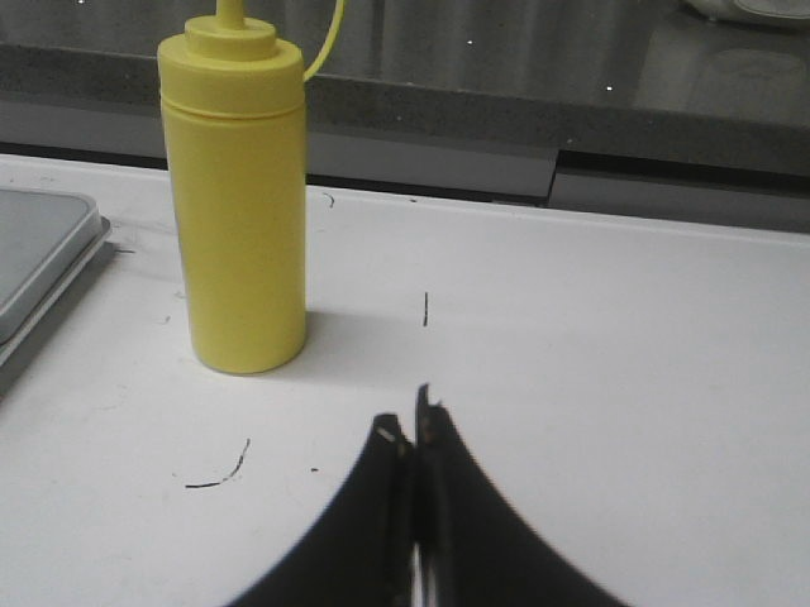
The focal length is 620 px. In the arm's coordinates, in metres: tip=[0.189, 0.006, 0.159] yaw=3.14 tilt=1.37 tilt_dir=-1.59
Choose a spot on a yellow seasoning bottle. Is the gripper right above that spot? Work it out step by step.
Yellow seasoning bottle: pixel (241, 214)
Going straight down, the gripper lands: below the picture
Error right in the picture ≈ -0.073 m
Error up in the picture ≈ 0.173 m
Picture right, in the arm's axes = (cos(yaw), sin(yaw)) = (cos(3.14), sin(3.14)) = (-1.000, 0.002)
Picture up, in the arm's axes = (-sin(yaw), cos(yaw)) = (-0.002, -1.000)
Move = error right × picture right + error up × picture up = -0.073 × (-1.000, 0.002) + 0.173 × (-0.002, -1.000) = (0.073, -0.173) m
Target = tip + move = (0.189, 0.006) + (0.073, -0.173) = (0.262, -0.167) m
Length of the move = √(0.073² + (-0.173)²) = 0.188 m
Lined up (within 0.02 m)? 0.188 ≥ 0.02, so no
